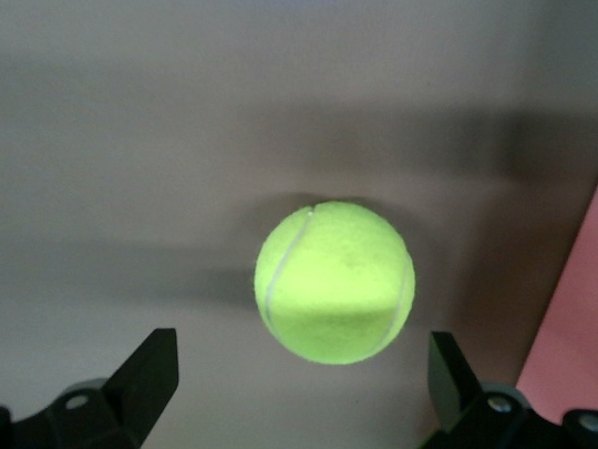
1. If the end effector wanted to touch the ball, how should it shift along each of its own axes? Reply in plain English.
Looks like 1.1 centimetres to the right, 2.7 centimetres up and 0.9 centimetres back.
